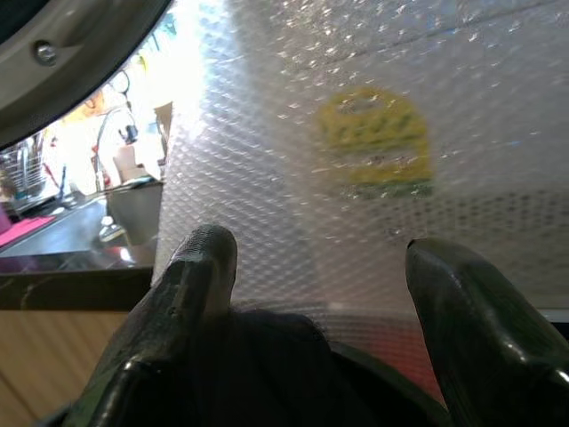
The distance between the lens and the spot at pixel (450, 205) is 23.5 centimeters.
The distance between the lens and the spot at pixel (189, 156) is 26.8 centimeters.
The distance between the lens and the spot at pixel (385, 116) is 22.1 centimeters.
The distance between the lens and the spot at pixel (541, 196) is 21.4 centimeters.
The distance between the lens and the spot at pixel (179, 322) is 6.1 centimeters.
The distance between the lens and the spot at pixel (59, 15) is 14.4 centimeters.
